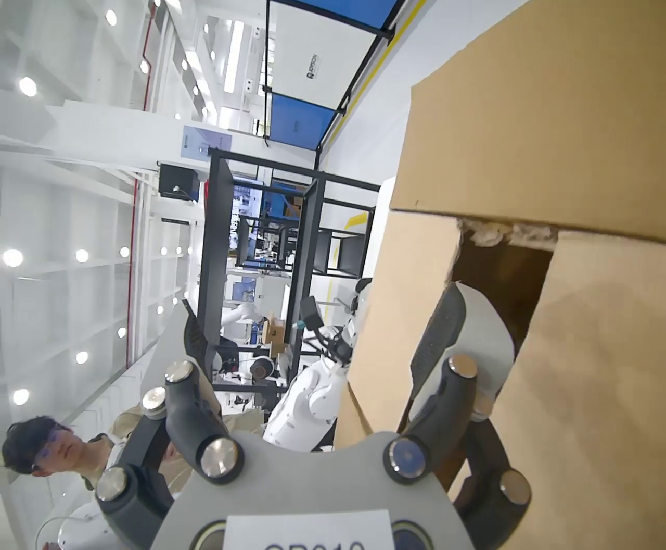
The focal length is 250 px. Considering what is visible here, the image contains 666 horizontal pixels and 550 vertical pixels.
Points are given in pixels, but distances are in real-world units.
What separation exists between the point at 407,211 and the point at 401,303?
0.087 metres

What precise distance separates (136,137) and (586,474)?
4351 millimetres

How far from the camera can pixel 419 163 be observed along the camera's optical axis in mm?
208

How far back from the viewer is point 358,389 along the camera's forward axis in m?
0.303

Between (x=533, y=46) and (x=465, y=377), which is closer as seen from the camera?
(x=465, y=377)

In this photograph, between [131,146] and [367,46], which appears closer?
[367,46]

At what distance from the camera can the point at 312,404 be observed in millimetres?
473

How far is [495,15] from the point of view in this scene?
3.377ft

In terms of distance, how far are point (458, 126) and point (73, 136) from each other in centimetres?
467.2

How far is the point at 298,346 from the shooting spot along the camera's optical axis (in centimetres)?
85.5

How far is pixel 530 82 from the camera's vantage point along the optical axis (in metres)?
0.110

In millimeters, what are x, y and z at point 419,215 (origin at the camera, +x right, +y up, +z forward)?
(81, 50, 216)

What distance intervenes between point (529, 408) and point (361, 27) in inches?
115.01

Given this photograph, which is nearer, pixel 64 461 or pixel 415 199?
pixel 415 199

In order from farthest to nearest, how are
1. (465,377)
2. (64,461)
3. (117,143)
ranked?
1. (117,143)
2. (64,461)
3. (465,377)

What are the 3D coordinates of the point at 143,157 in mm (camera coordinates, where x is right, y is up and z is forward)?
(-2366, 1535, 3194)

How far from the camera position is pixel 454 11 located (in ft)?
4.287

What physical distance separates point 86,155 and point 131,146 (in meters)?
0.608

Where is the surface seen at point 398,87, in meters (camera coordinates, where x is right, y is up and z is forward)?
(0.579, 1.466, 1.905)

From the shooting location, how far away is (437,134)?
18.4 cm

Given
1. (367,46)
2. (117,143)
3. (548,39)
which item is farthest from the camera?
(117,143)

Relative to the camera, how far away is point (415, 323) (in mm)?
209

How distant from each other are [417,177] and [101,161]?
14.506ft
